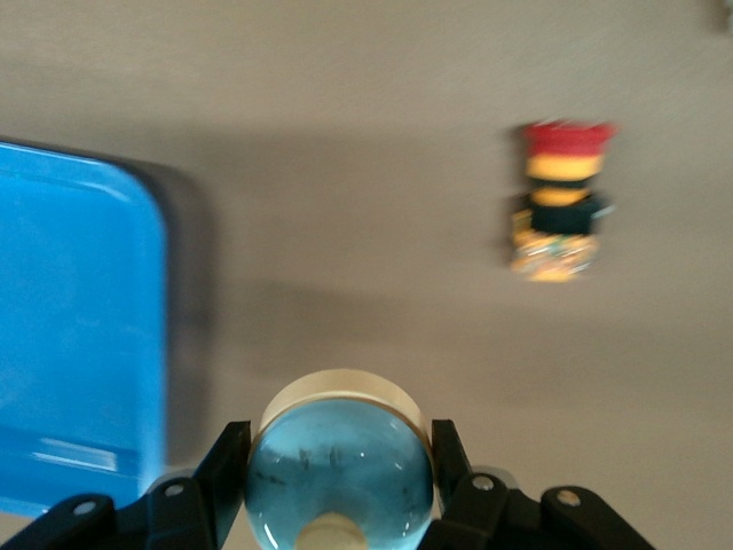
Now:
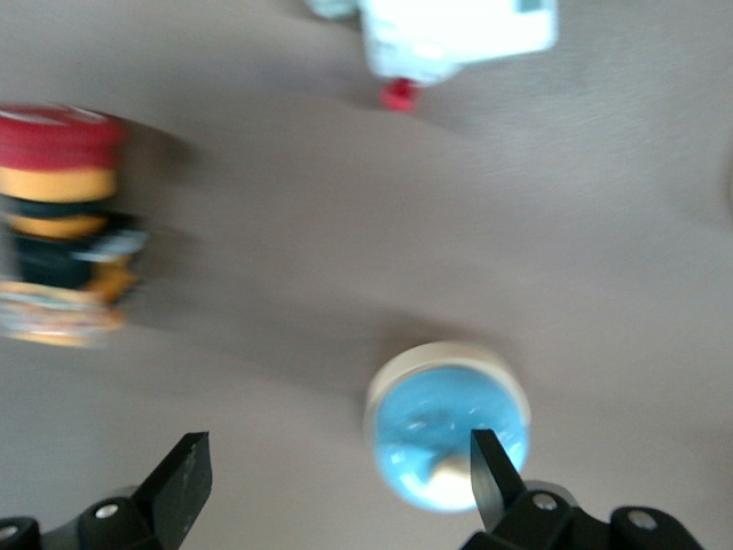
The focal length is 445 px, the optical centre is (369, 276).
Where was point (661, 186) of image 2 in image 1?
out of view
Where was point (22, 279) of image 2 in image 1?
[547, 234]
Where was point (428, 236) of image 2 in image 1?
out of view
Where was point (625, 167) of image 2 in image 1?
out of view
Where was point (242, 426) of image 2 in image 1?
[630, 343]
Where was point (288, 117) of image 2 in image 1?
[700, 103]
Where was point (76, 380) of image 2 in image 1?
[507, 323]
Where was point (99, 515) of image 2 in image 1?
on the gripper
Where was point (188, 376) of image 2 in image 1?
[595, 307]
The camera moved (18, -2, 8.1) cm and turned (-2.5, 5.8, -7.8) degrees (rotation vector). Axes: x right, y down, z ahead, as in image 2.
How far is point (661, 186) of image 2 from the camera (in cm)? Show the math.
Same point in image 1: out of view, so can't triangulate
Depth ≈ 15.3 cm
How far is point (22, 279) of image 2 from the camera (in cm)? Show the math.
Same point in image 1: (547, 234)
Lens distortion: small
With the camera's turn undone = (547, 234) rotated by (2.5, -5.8, 7.8) degrees = (502, 237)
Disparity in x = 502 − 22 = 480 px
Pixels from centre = 502 − 369 = 133 px
Depth = (focal length × move right − pixels from centre × move ahead) ÷ disparity = (445 × 18 − 133 × 8.1) ÷ 480 = (8010 − 1077.3) ÷ 480 = 6932.7 ÷ 480 = 14.4 cm
